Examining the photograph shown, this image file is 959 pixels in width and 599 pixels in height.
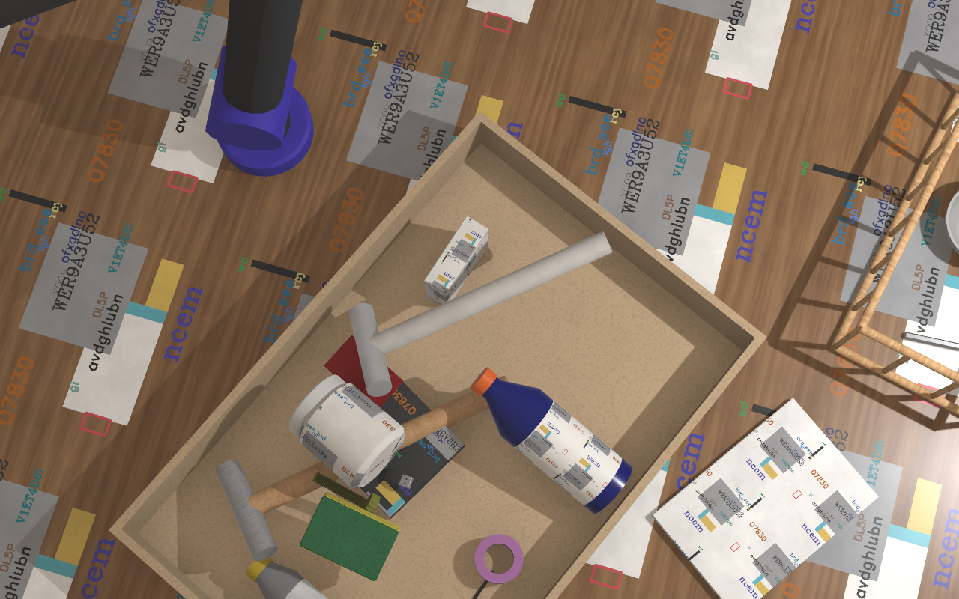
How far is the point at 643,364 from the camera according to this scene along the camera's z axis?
5.046ft

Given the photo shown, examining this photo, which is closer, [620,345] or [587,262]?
[587,262]

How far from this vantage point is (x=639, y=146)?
1599 mm

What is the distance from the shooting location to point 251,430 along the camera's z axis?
152.0 centimetres

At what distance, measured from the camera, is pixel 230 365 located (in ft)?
5.051

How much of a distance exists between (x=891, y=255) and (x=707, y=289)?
20.9 cm

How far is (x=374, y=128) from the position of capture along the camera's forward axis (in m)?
1.603

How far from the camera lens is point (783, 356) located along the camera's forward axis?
1544 mm

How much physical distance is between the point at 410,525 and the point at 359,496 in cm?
7.4

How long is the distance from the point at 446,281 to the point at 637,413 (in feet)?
0.854

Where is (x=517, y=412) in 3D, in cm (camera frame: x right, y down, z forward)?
(3.9, 11.8, 143.5)

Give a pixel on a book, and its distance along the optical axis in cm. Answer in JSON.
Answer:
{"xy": [765, 505], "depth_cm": 149.6}

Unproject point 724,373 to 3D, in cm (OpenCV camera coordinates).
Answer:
(27.3, 8.2, 153.6)

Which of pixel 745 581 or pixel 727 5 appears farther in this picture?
pixel 727 5

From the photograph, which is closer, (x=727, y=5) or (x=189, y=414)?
(x=189, y=414)

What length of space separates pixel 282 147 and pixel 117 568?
49.9 centimetres

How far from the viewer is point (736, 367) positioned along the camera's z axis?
1465 millimetres

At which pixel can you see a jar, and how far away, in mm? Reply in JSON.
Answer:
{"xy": [346, 430], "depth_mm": 1395}

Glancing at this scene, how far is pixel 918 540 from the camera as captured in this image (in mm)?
1498
